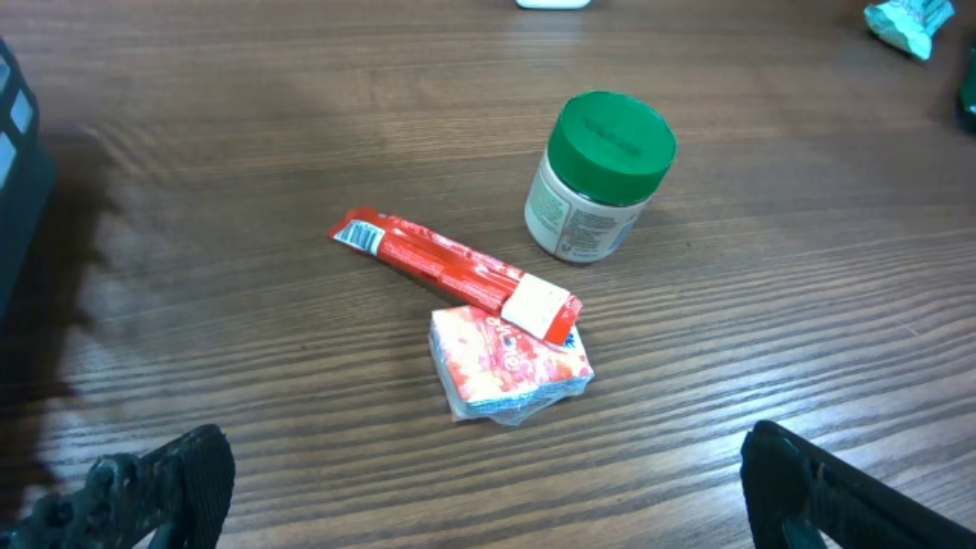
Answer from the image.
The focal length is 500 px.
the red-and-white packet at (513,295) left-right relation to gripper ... right
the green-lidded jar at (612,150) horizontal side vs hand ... right
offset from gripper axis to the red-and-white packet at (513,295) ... right by 1 centimetre; down by 5 centimetres
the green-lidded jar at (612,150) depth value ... 25 centimetres
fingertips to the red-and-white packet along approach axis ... 15 centimetres
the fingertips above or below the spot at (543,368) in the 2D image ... below
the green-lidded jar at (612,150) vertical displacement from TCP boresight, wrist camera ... up by 2 centimetres
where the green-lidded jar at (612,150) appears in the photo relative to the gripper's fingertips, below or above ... above
